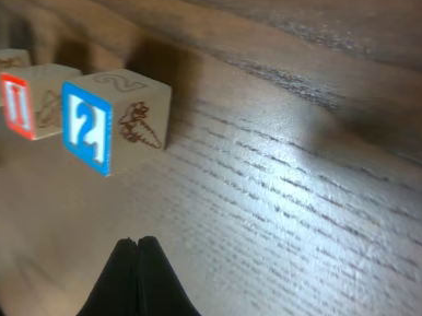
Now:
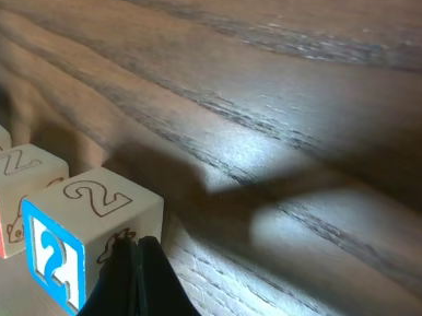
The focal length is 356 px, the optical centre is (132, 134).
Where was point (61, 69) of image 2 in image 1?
out of view
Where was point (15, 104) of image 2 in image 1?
[38, 32]
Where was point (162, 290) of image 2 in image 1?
on the gripper
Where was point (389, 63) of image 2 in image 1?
out of view
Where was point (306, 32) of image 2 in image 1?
out of view
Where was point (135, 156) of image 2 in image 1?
[130, 51]
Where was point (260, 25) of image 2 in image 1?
out of view
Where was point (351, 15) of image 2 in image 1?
out of view
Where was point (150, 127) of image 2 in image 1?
[139, 24]
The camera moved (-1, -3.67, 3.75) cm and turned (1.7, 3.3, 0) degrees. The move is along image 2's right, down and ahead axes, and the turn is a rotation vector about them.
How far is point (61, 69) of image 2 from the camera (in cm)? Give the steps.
In image 1: out of view, so can't triangulate
Depth by eye ≈ 12.5 cm
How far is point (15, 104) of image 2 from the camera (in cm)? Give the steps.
In image 1: (38, 32)
Lens distortion: small
Corrected for the turn = (38, 32) rotated by (-1.7, -3.3, 0) degrees = (17, 42)
Disparity in y = 42 − 104 = -62 px
Pixels from centre = 42 − 134 = -92 px
Depth = (focal length × move down − pixels from centre × move ahead) / disparity = (356 × (-3.67) − (-92) × 3.75) / (-62) = (-1306.52 − (-345)) / (-62) = -961.52 / (-62) = 15.5 cm
